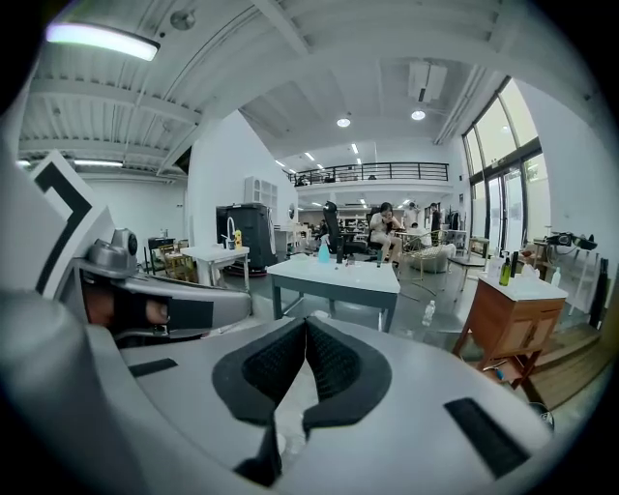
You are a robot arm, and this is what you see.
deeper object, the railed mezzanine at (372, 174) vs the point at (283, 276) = railed mezzanine at (372, 174)
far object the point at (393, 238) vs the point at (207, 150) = point at (393, 238)
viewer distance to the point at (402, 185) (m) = 5.12
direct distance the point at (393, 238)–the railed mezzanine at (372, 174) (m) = 4.80
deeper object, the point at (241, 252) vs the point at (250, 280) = point at (250, 280)
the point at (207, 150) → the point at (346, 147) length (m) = 6.09
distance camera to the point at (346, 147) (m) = 5.77
